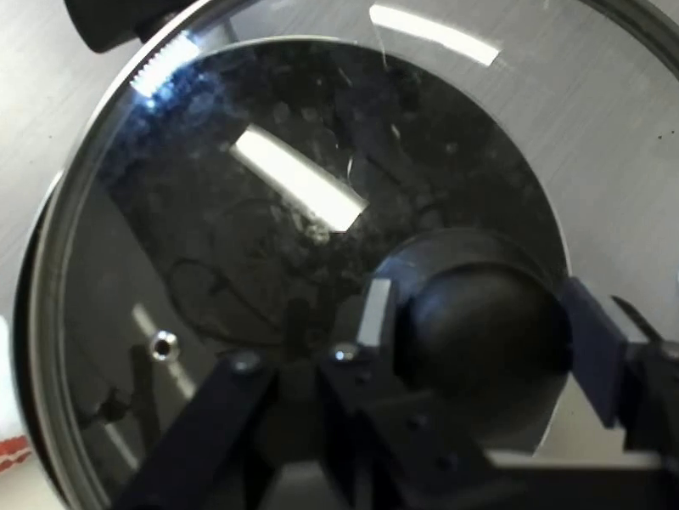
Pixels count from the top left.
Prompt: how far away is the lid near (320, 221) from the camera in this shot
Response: 20.4 centimeters.

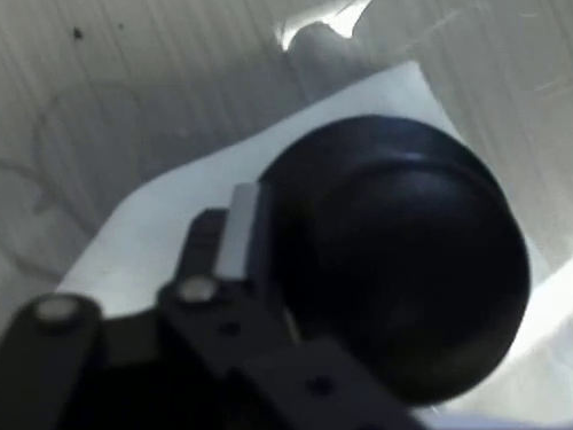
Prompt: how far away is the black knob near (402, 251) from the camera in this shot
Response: 15.5 centimeters.

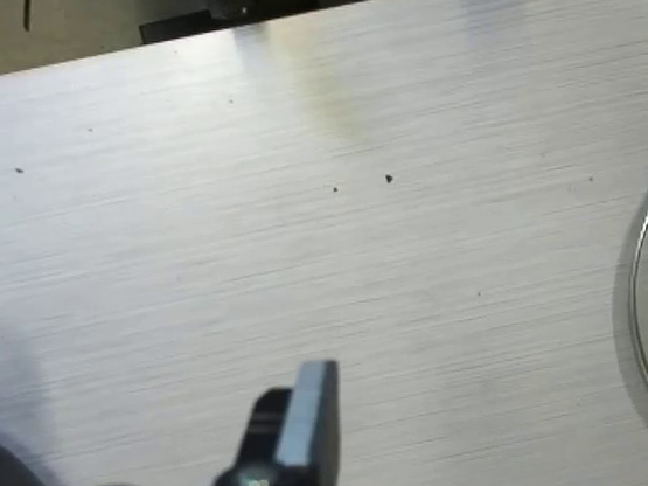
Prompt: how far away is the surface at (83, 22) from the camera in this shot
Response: 136.4 centimeters.

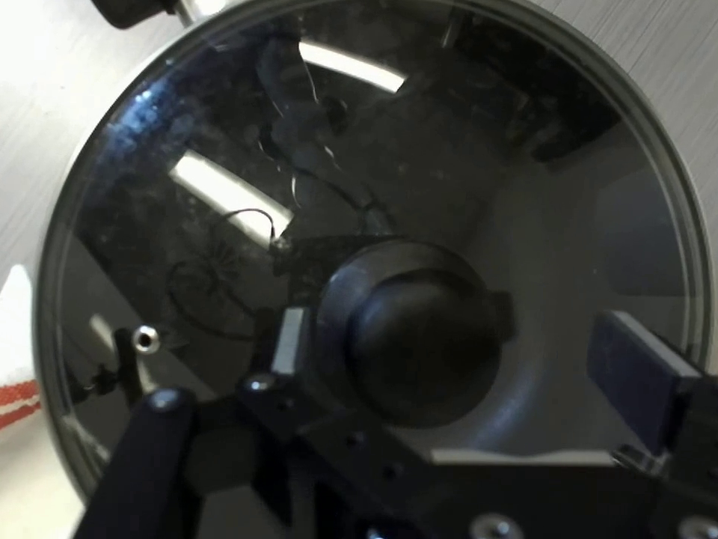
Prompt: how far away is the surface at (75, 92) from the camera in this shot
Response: 28.2 centimeters.

